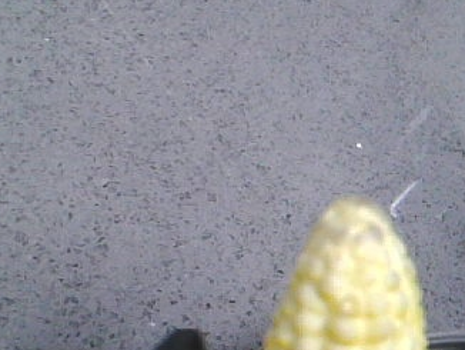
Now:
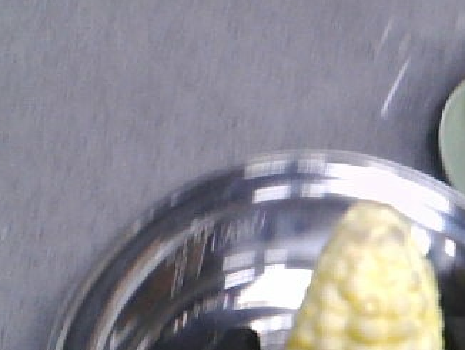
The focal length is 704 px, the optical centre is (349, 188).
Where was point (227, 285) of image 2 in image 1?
out of view
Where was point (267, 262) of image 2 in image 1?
out of view
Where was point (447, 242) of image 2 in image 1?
out of view
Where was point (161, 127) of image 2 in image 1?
[189, 205]
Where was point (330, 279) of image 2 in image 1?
moved
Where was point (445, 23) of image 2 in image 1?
out of view
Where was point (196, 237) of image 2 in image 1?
out of view
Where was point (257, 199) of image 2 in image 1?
out of view
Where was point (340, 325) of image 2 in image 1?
moved
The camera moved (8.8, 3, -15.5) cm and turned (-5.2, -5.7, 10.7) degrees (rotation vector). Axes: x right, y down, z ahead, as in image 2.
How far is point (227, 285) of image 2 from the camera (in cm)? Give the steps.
In image 1: out of view, so can't triangulate
Estimated depth ≈ 36.6 cm
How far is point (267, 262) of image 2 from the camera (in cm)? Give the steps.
In image 1: out of view, so can't triangulate
Estimated depth ≈ 36.8 cm
